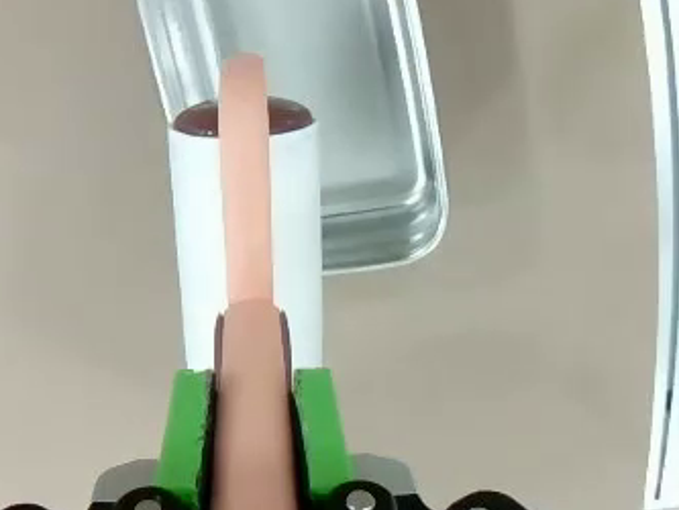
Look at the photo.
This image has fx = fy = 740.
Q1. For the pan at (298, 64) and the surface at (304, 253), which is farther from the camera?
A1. the pan at (298, 64)

